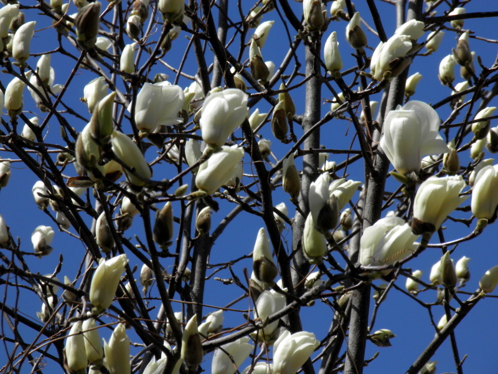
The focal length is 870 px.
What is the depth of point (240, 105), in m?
0.924
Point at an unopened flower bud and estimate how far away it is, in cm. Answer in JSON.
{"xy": [103, 120], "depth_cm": 85.2}
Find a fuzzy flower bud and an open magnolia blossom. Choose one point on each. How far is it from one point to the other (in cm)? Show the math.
Fuzzy flower bud: at (263, 259), depth ~ 100.0 cm
Open magnolia blossom: at (411, 136), depth ~ 94.1 cm
Offset across the image ~ 21.0 cm
Depth offset = 100.0 - 94.1 = 5.9 cm
Distance = sqrt(offset across the image**2 + depth offset**2) = sqrt(21.0**2 + 5.9**2) = 21.8 cm
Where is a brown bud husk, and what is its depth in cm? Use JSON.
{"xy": [164, 226], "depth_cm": 95.0}
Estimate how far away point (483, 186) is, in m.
0.940
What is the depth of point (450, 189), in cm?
89.2
